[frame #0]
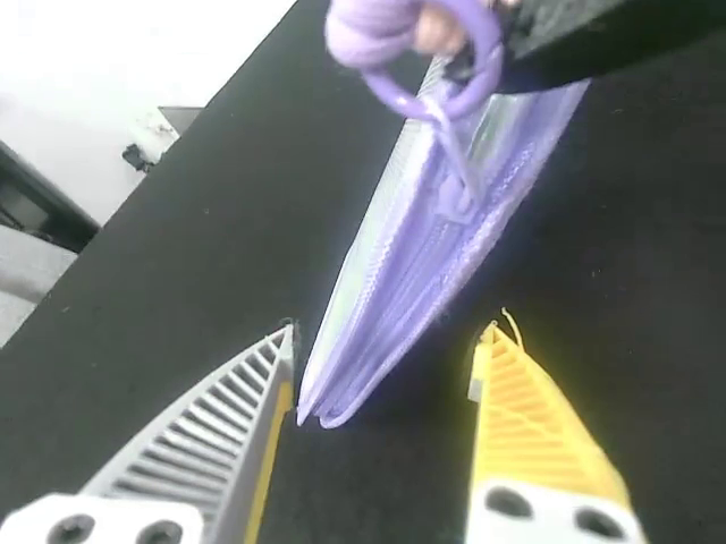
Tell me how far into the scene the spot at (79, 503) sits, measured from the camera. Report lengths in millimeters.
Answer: 71
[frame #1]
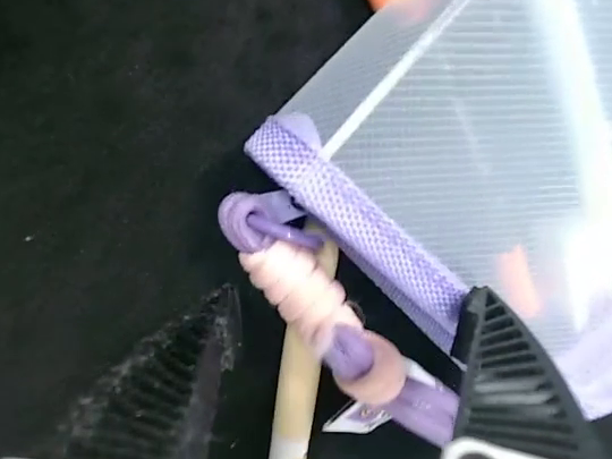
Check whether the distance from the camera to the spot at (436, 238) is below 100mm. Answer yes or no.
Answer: no
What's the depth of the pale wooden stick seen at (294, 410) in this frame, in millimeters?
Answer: 144
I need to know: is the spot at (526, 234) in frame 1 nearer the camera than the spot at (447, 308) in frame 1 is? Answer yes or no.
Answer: no
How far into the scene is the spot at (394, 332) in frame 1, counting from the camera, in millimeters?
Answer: 159
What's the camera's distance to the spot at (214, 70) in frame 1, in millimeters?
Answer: 126
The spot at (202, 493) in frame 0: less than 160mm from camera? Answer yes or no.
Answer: yes
